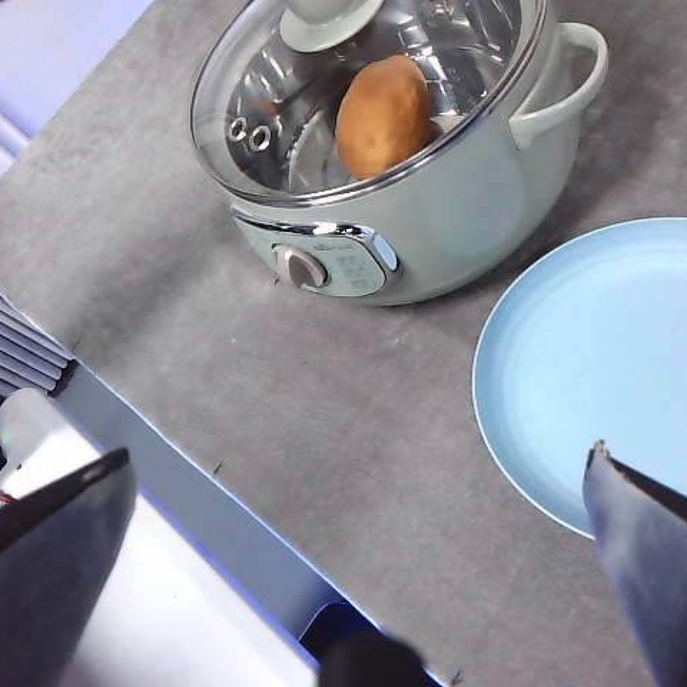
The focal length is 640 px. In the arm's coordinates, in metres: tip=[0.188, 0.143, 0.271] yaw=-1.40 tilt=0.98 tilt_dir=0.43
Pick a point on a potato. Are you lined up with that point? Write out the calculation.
Potato: pixel (384, 128)
Spot straight below the gripper: (531, 641)
Error right in the picture: about -0.041 m
Error up in the picture: about 0.295 m
Picture right, in the arm's axes = (cos(yaw), sin(yaw)) = (cos(-1.40), sin(-1.40)) = (0.170, -0.985)
Picture up, in the arm's axes = (-sin(yaw), cos(yaw)) = (0.985, 0.170)
Move = error right * picture right + error up * picture up = -0.041 * (0.170, -0.985) + 0.295 * (0.985, 0.170) = (0.284, 0.091) m
New position = tip + move = (0.188, 0.143) + (0.284, 0.091) = (0.472, 0.234) m
Distance to move = sqrt(0.284^2 + 0.091^2) = 0.298 m
Lined up (within 0.02 m)? 0.298 >= 0.02, so no
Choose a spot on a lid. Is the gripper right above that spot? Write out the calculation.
Lid: pixel (266, 100)
Spot straight below the gripper: (531, 641)
Error right in the picture: about -0.133 m
Error up in the picture: about 0.360 m
Picture right, in the arm's axes = (cos(yaw), sin(yaw)) = (cos(-1.40), sin(-1.40)) = (0.170, -0.985)
Picture up, in the arm's axes = (-sin(yaw), cos(yaw)) = (0.985, 0.170)
Move = error right * picture right + error up * picture up = -0.133 * (0.170, -0.985) + 0.360 * (0.985, 0.170) = (0.332, 0.192) m
New position = tip + move = (0.188, 0.143) + (0.332, 0.192) = (0.520, 0.335) m
Distance to move = sqrt(0.332^2 + 0.192^2) = 0.384 m
Lined up (within 0.02 m)? 0.384 >= 0.02, so no
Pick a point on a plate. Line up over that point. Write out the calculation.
Plate: pixel (654, 337)
Spot straight below the gripper: (531, 641)
Error right in the picture: about 0.095 m
Error up in the picture: about 0.159 m
Picture right, in the arm's axes = (cos(yaw), sin(yaw)) = (cos(-1.40), sin(-1.40)) = (0.170, -0.985)
Picture up, in the arm's axes = (-sin(yaw), cos(yaw)) = (0.985, 0.170)
Move = error right * picture right + error up * picture up = 0.095 * (0.170, -0.985) + 0.159 * (0.985, 0.170) = (0.173, -0.067) m
New position = tip + move = (0.188, 0.143) + (0.173, -0.067) = (0.361, 0.076) m
Distance to move = sqrt(0.173^2 + (-0.067)^2) = 0.186 m
Lined up to begin with (within 0.02 m)? 0.186 >= 0.02, so no
